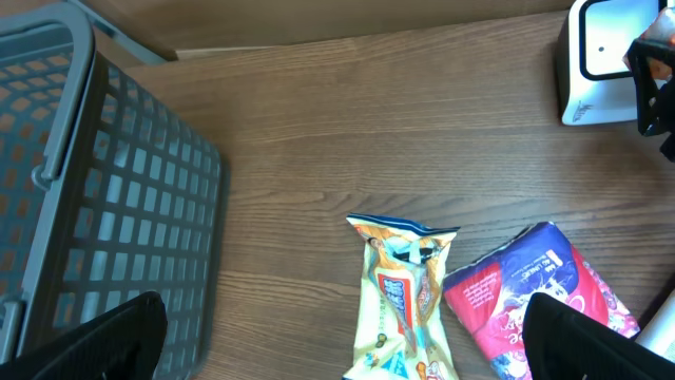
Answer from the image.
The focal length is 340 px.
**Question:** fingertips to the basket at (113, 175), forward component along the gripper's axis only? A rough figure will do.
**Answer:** Roughly 23cm ahead of the tips.

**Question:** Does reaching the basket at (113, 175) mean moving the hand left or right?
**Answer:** From what I can see, left.

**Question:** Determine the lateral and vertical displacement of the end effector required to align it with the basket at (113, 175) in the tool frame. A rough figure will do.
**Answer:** Move the gripper 22cm to the left and 6cm down.

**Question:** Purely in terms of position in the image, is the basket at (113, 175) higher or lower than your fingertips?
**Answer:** In the image, the basket at (113, 175) appears higher than the fingertips.

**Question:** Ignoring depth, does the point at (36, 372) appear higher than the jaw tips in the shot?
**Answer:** No.

